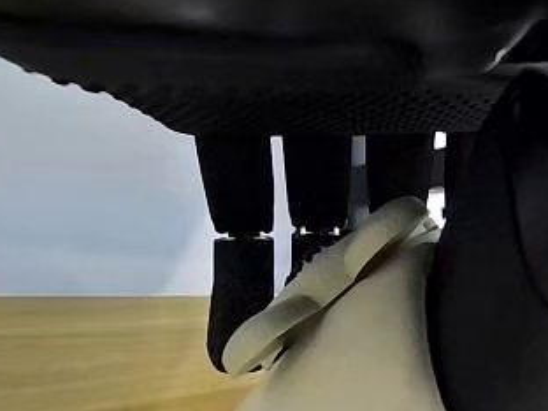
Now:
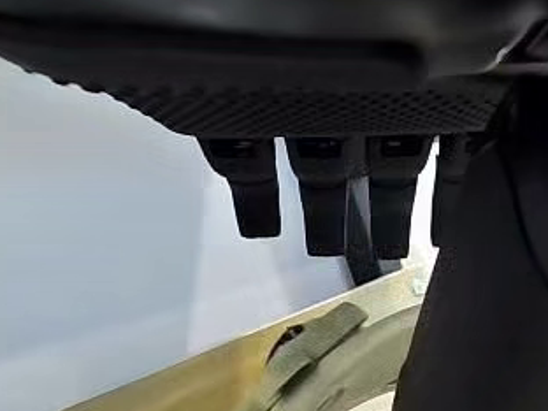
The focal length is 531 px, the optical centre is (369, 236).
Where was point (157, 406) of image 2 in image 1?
[95, 328]
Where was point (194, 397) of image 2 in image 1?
[131, 332]
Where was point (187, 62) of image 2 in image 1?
on the gripper
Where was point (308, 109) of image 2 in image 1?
on the gripper
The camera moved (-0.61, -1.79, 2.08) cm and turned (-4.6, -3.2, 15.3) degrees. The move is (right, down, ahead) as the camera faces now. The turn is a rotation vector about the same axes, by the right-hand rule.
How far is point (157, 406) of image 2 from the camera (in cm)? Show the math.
In image 1: (95, 328)
Lens distortion: small
Corrected for the turn = (95, 328) rotated by (4.6, 3.2, -15.3) degrees = (162, 345)
Shift in y = 345 - 406 = -61 px
Pixels from centre = 345 - 236 = 109 px
Depth = (focal length × move down - pixels from centre × move ahead) / shift = (531 × (-1.79) - 109 × 2.08) / (-61) = (-950.49 - 226.72) / (-61) = -1177.21 / (-61) = 19.3 cm
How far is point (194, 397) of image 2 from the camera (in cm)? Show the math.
In image 1: (131, 332)
Lens distortion: small
Corrected for the turn = (131, 332) rotated by (4.6, 3.2, -15.3) degrees = (195, 341)
Shift in y = 341 - 397 = -56 px
Pixels from centre = 341 - 236 = 105 px
Depth = (focal length × move down - pixels from centre × move ahead) / shift = (531 × (-1.79) - 105 × 2.08) / (-56) = (-950.49 - 218.4) / (-56) = -1168.89 / (-56) = 20.9 cm
